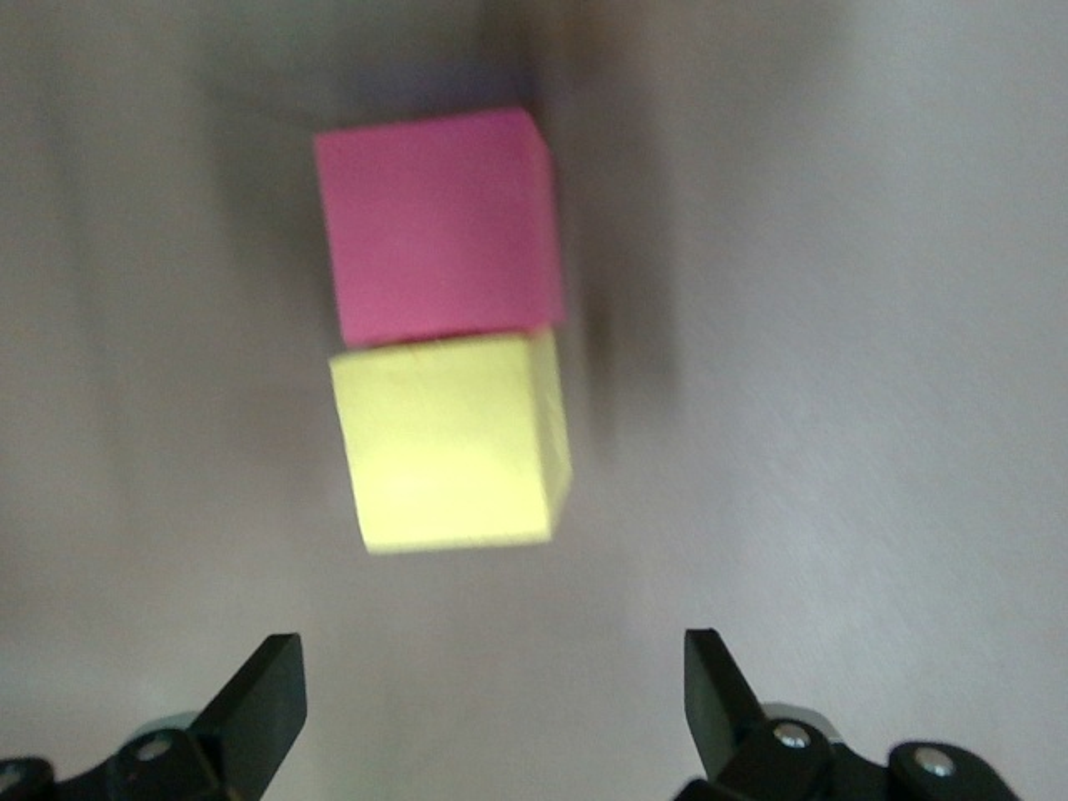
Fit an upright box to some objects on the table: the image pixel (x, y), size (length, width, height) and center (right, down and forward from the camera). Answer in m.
- yellow cube: [451, 443]; [0.060, 0.057, 0.069]; [-0.020, 0.007, 0.216] m

